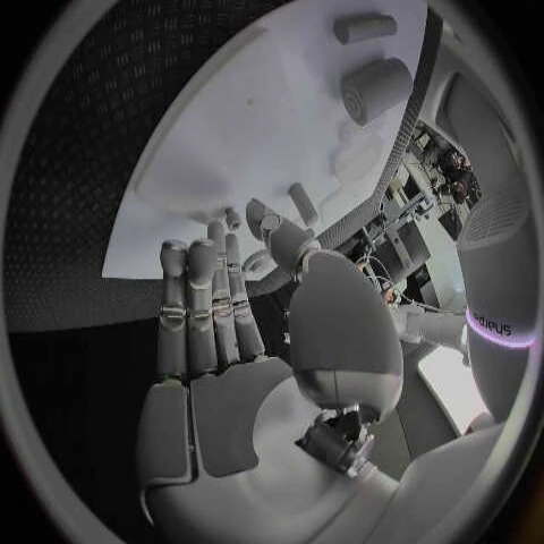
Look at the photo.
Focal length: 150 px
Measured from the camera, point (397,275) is 100.5 centimetres away.
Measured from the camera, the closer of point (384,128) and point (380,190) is point (384,128).
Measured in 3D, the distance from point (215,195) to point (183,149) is 4.8 centimetres.
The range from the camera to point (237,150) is 9.7 centimetres.
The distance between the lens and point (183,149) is 7.3 centimetres.
